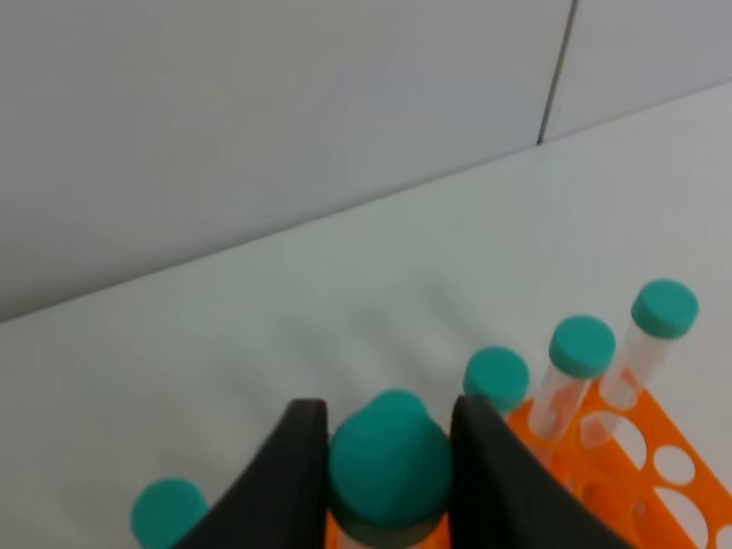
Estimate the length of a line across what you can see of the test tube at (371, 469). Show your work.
Real span ≈ 1.9 cm
Endpoints: (328, 469), (452, 469)
Span in the image = 452 - 328 = 124 px
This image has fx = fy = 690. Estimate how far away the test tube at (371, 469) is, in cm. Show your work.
Depth = focal length * real span / span in the image = 690 * 1.9 / 124 = 10.6 cm
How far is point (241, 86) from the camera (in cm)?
33.8
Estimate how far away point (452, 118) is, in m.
0.423
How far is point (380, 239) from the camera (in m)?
0.420
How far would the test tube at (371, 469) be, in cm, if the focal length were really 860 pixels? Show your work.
Depth = focal length * real span / span in the image = 860 * 1.9 / 124 = 13.2 cm
